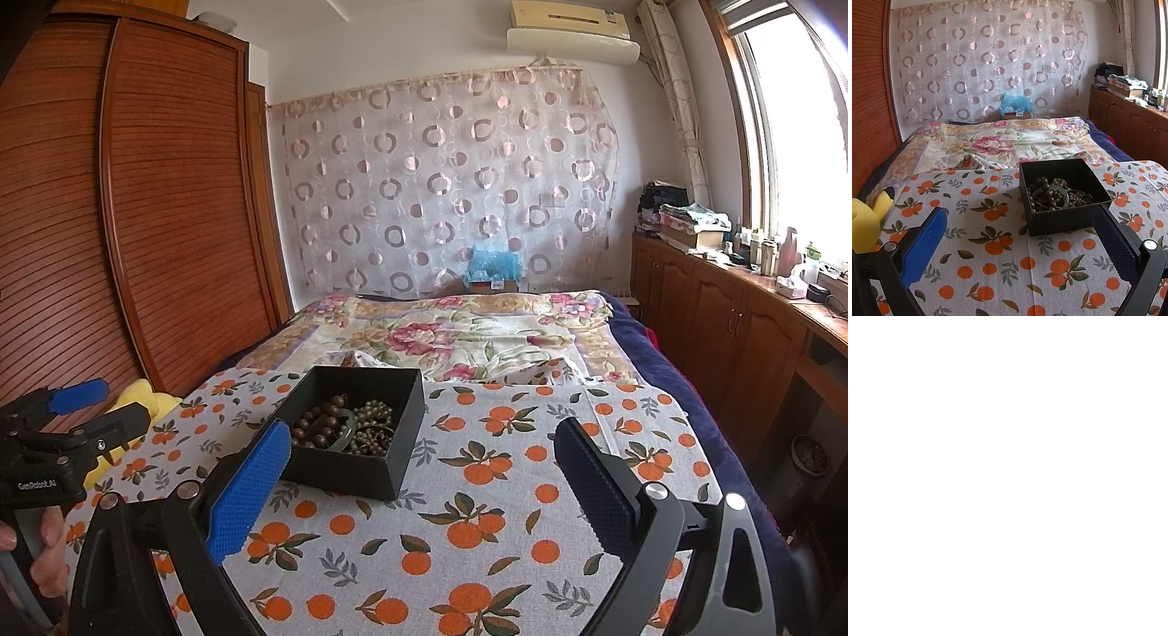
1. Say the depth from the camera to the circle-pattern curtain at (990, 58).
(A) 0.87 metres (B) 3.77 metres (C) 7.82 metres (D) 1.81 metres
(D) 1.81 metres
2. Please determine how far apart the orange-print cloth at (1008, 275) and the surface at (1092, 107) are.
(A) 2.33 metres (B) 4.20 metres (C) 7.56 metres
(A) 2.33 metres
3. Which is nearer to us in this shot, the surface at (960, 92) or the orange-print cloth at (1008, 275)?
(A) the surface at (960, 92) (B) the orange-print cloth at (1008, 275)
(B) the orange-print cloth at (1008, 275)
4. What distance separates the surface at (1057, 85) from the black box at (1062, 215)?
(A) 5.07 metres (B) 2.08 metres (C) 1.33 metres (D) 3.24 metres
(B) 2.08 metres
